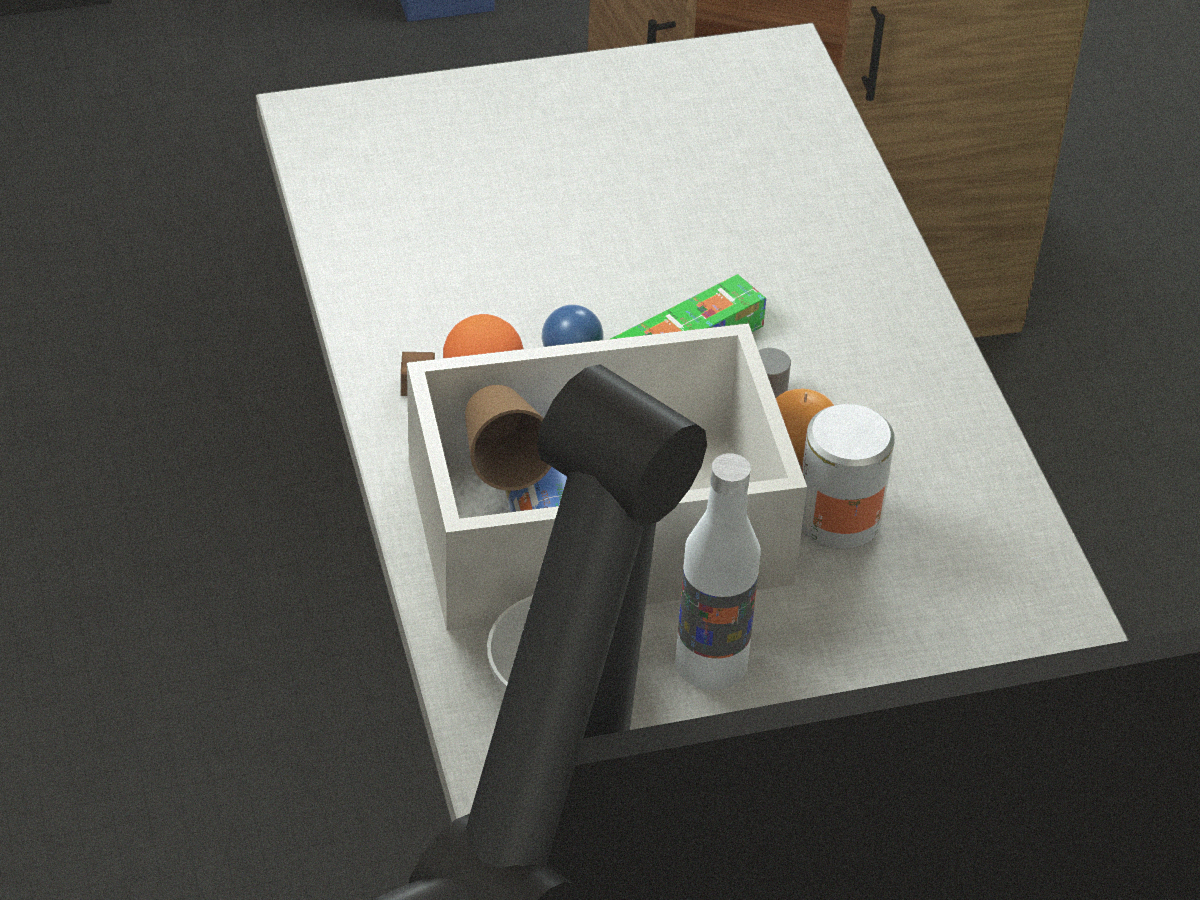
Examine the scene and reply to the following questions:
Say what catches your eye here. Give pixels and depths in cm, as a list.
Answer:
- cup (504, 438): 240.2 cm
- can (846, 475): 234.7 cm

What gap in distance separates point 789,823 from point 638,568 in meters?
0.228

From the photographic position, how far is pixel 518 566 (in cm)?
229.6

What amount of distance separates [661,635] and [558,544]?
2.116 feet

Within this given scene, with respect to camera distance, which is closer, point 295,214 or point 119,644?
point 295,214

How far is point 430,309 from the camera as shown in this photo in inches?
102.80

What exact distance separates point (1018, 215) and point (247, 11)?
4.393 feet

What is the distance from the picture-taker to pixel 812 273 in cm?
266.7

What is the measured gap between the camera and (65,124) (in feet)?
13.803

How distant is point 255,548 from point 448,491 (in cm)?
137.6

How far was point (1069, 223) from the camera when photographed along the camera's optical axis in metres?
4.133

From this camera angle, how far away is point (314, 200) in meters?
2.715

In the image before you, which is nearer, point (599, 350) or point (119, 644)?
point (599, 350)

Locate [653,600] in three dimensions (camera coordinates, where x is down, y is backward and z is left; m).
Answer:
(0.127, -2.362, -0.045)

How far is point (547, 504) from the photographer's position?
234.1 centimetres

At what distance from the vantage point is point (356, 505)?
367.7cm

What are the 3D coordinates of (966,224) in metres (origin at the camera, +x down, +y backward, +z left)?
(-0.305, -3.787, -0.495)

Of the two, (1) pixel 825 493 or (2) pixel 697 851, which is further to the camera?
(1) pixel 825 493
